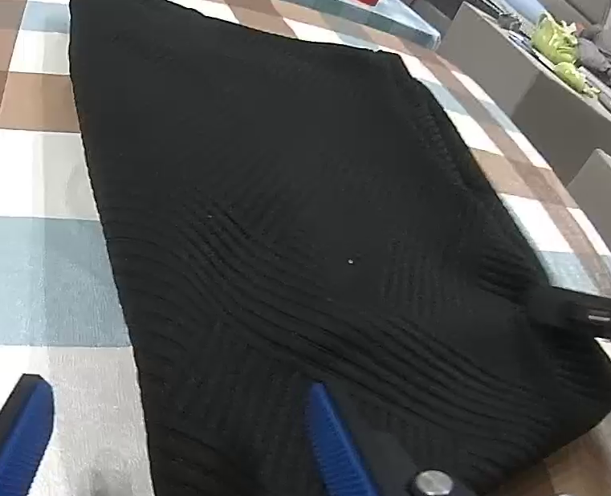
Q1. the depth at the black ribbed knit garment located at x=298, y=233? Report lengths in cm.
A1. about 24.3 cm

